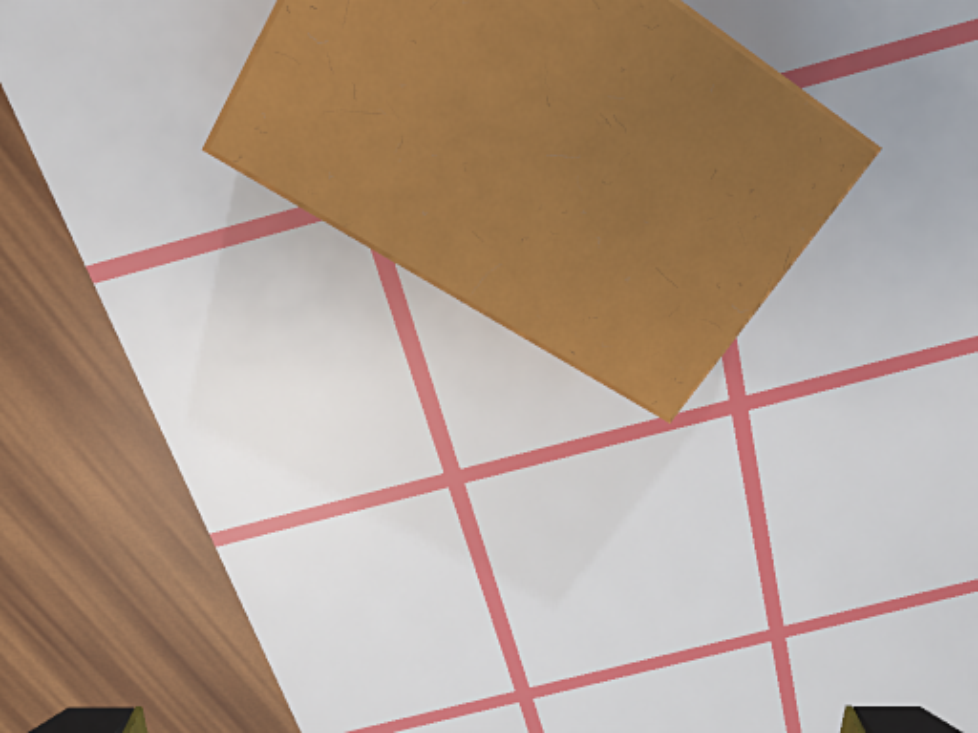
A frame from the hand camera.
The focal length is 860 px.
The planar move that aligns the end effector with the block located at column 551, row 167 is 7 millimetres right and 52 millimetres up.
Right now, pixel column 698, row 430 is 80 millimetres from the gripper tips.
The arm's lateral step to align the jaws with pixel column 291, row 180 is 26 millimetres left.
Laterally, pixel column 558, row 2 lies away from the gripper tips by 8 millimetres right.
Looking down the gripper's axis, the fingertips are behind the block located at column 551, row 167 by 42 millimetres.
